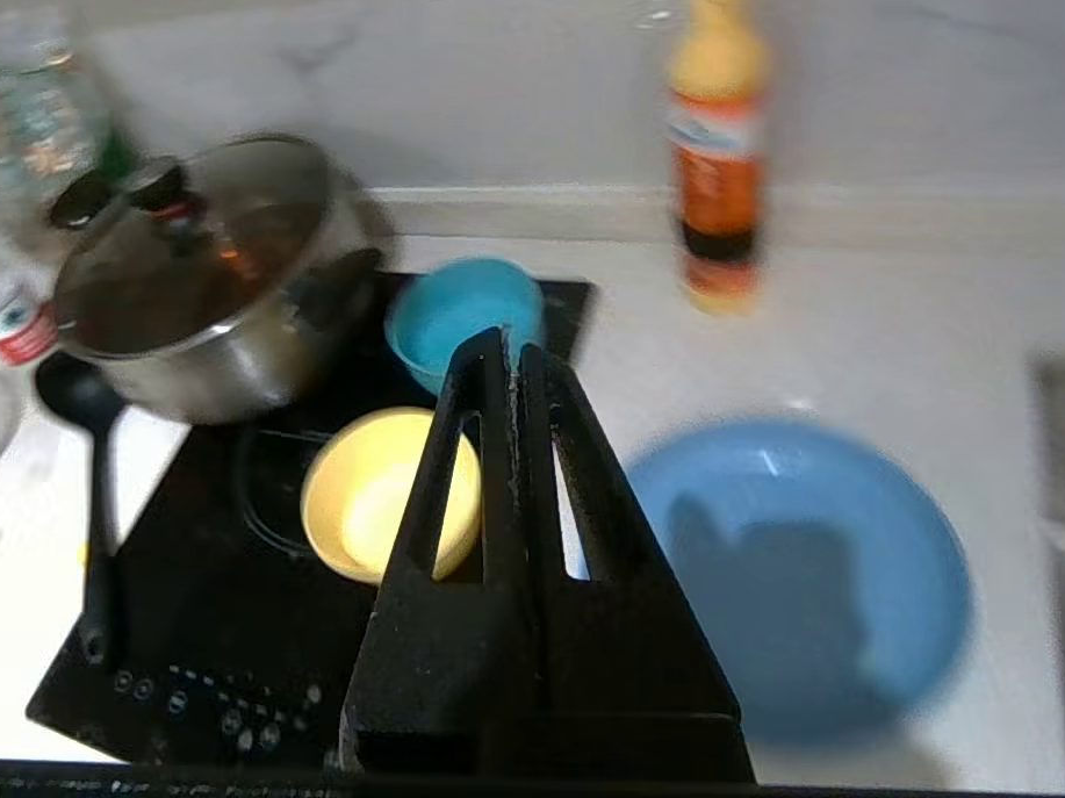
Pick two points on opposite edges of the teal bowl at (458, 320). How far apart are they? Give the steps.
Real size ≈ 12.2 cm
Endpoints: (392, 350), (541, 284)
Apparent size = sqrt((541 - 392)^2 + (350 - 284)^2) = 163 px
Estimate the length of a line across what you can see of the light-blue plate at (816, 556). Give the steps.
Real size ≈ 18.2 cm
Endpoints: (750, 417), (894, 720)
Apparent size = sqrt((894 - 750)^2 + (720 - 417)^2) = 335 px
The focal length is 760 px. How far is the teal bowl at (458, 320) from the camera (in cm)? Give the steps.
Depth = focal length * real size / apparent size = 760 * 12.2 / 163 = 56.9 cm
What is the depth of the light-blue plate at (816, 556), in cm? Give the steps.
Depth = focal length * real size / apparent size = 760 * 18.2 / 335 = 41.3 cm
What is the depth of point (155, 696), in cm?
50.0
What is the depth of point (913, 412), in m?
0.46
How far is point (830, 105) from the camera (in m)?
0.51
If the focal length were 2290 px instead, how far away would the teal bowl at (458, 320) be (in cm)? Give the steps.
Depth = focal length * real size / apparent size = 2290 * 12.2 / 163 = 171.4 cm
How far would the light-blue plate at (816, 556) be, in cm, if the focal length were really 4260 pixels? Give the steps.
Depth = focal length * real size / apparent size = 4260 * 18.2 / 335 = 231.4 cm
